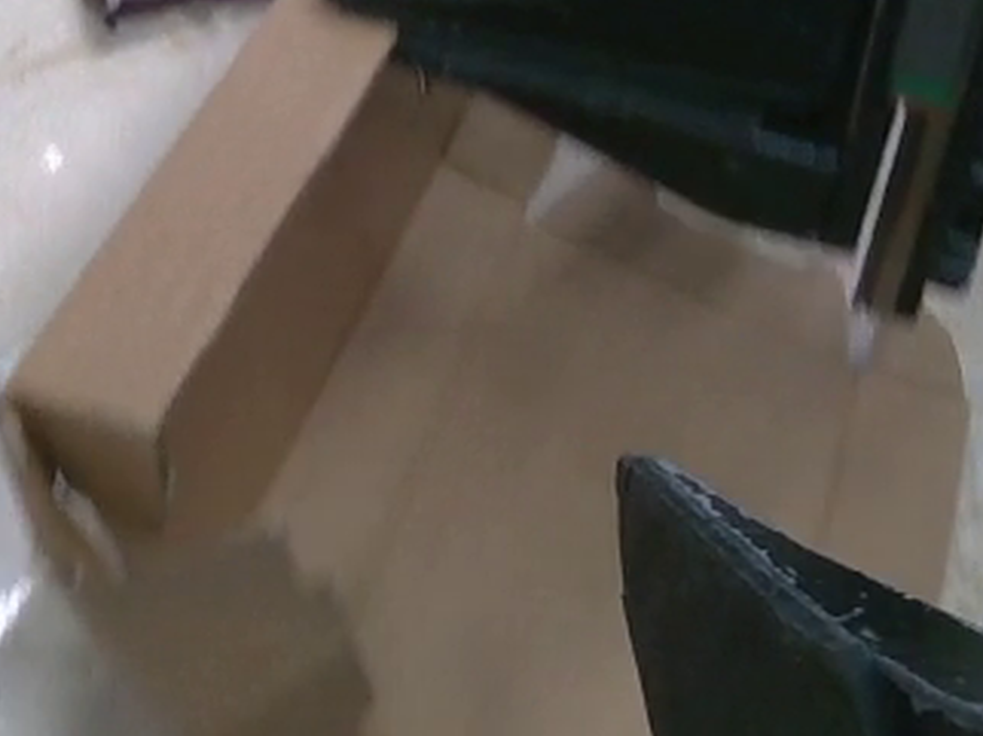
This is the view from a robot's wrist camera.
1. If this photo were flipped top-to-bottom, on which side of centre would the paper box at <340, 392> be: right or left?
left
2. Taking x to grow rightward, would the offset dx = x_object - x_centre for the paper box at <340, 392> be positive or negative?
negative
